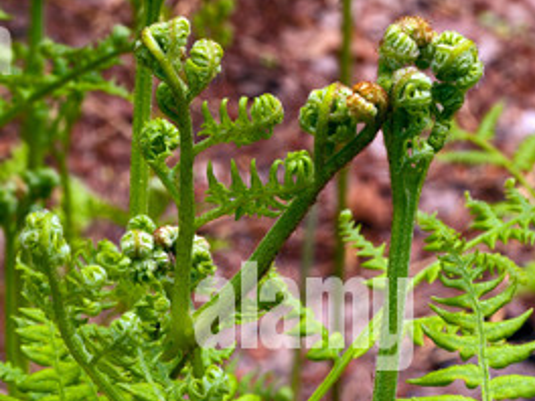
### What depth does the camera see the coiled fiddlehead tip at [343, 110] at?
about 525 millimeters

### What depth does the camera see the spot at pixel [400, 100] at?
about 535 millimeters

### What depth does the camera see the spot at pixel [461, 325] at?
about 585 millimeters

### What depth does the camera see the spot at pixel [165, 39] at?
about 526 millimeters

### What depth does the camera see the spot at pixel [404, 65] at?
about 543 millimeters

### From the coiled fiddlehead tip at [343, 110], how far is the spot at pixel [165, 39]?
about 57 millimeters

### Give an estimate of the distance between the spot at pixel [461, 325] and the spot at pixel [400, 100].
about 87 millimeters

